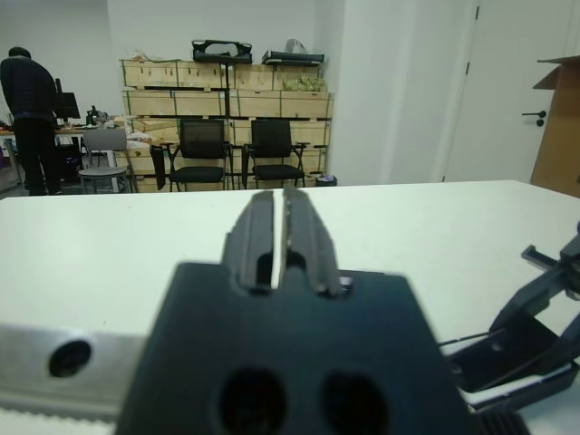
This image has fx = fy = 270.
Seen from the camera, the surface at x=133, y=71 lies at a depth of 284.4 cm.
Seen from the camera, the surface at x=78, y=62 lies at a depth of 321.4 cm.
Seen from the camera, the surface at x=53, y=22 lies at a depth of 301.1 cm.
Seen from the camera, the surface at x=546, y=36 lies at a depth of 183.4 cm.
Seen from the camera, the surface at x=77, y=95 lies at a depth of 334.5 cm.
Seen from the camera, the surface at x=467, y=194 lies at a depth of 65.4 cm.
